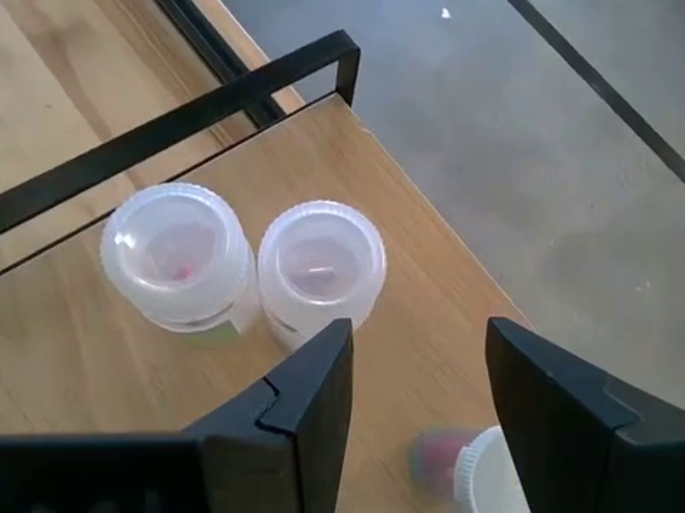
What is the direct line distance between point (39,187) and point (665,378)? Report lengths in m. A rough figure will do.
1.50 metres.
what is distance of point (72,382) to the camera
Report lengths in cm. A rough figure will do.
16 centimetres.
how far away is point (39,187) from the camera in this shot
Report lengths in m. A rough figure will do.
0.14 metres.
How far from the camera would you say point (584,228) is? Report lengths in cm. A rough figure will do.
134 centimetres.
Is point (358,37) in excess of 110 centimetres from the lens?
Yes.
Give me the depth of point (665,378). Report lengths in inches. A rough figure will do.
48 inches.
